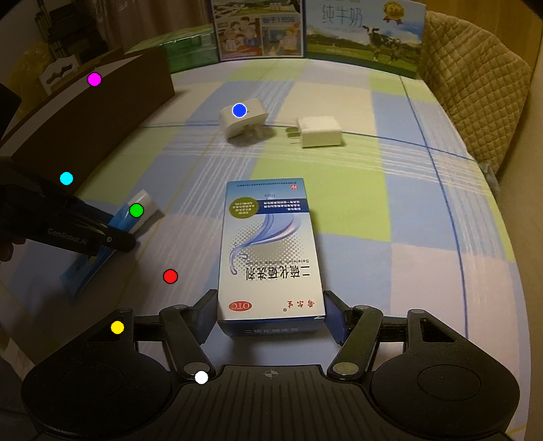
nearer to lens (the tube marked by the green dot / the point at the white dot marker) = point at the white dot marker
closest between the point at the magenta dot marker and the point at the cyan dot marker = point at the cyan dot marker
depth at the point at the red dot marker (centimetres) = 20.5
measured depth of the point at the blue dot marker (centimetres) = 28.4
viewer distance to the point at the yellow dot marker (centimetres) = 7.4
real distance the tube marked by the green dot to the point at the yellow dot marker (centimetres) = 17.9
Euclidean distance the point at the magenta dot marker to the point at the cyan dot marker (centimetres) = 36.8
